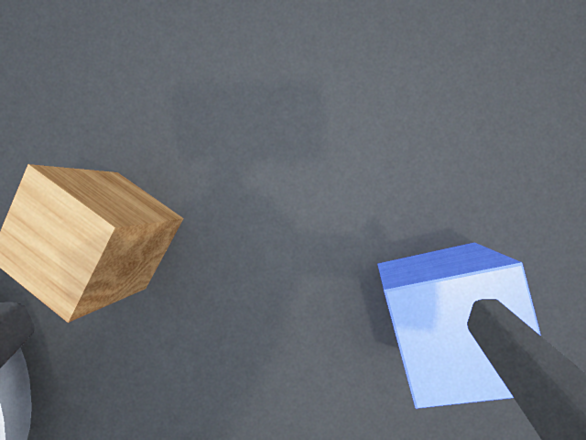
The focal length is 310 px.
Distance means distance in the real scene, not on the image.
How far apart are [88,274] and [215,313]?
0.072m

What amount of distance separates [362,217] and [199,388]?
144mm

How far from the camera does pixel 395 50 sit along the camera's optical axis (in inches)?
5.94

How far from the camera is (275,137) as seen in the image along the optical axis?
167 millimetres

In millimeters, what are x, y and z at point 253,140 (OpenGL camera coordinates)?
(-22, 44, -170)

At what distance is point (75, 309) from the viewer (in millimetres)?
141

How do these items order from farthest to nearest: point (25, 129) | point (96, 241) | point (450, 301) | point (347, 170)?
point (25, 129) → point (347, 170) → point (96, 241) → point (450, 301)

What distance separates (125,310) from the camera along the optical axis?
197mm

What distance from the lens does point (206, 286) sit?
7.22 inches

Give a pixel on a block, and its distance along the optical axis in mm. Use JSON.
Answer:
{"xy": [83, 237], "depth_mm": 136}

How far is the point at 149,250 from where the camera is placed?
0.169 m

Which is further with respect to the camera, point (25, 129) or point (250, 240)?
point (25, 129)

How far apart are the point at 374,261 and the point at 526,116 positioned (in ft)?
0.317

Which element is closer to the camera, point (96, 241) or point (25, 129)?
point (96, 241)

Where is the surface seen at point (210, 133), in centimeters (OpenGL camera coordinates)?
(-4.7, 4.9, -17.5)

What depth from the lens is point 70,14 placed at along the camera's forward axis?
189 mm

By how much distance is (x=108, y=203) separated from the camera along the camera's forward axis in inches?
5.81

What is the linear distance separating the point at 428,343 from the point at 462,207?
0.071 m
